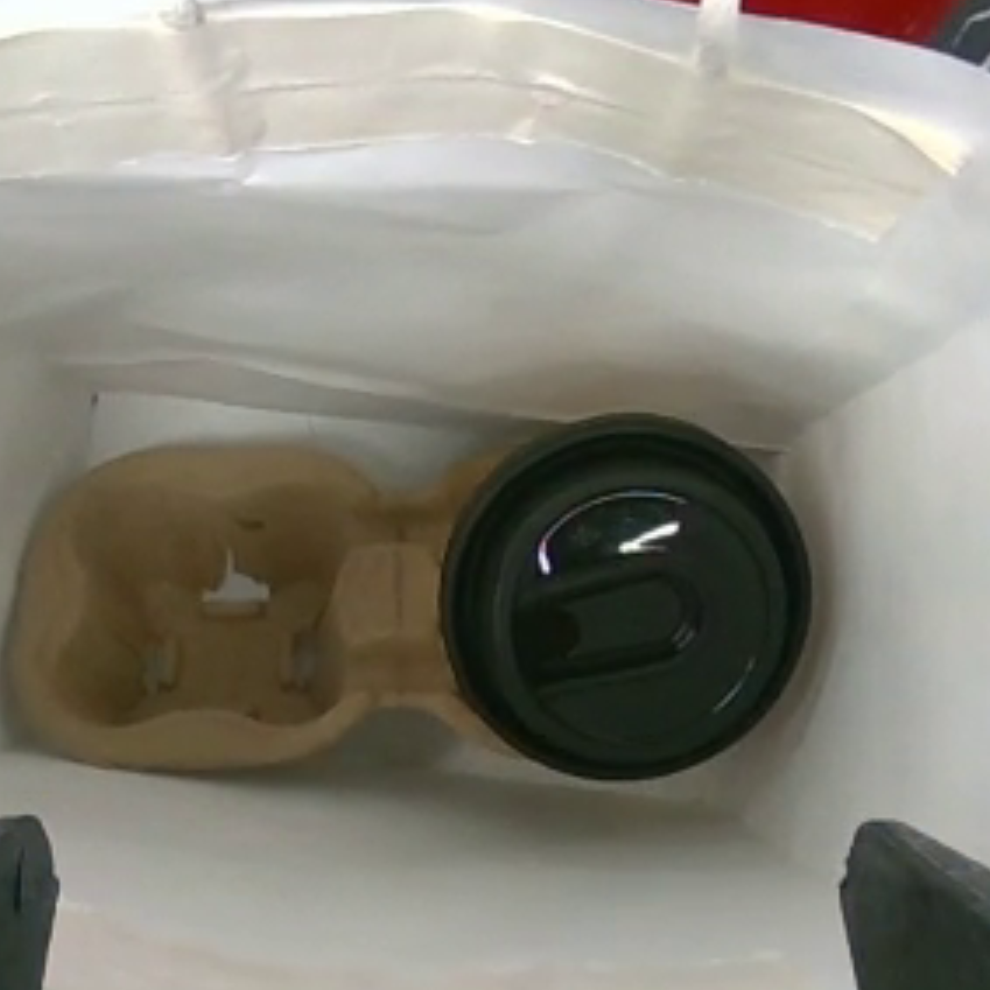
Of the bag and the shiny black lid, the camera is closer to the bag.
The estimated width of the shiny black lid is nine centimetres.
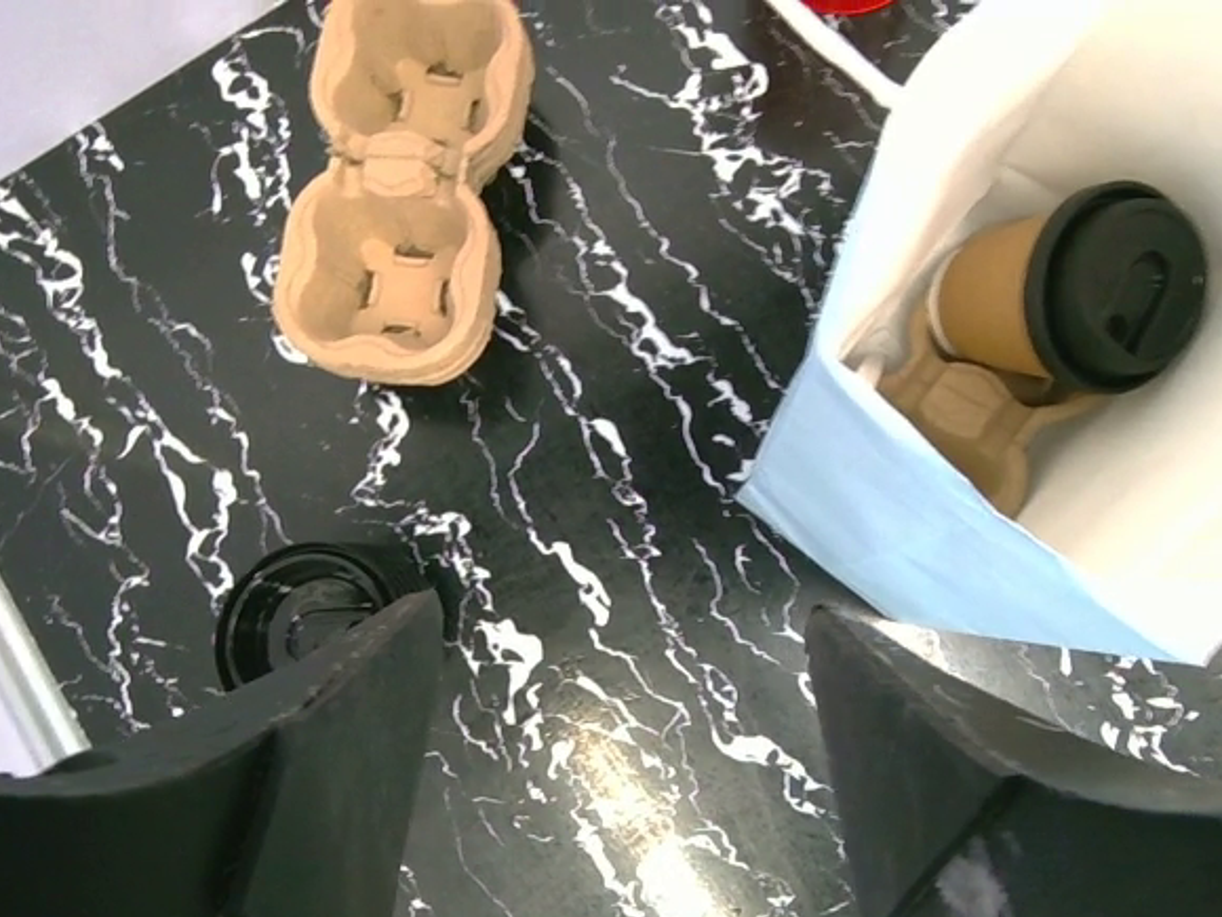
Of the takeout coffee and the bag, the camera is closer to the bag.
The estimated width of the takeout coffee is eight centimetres.
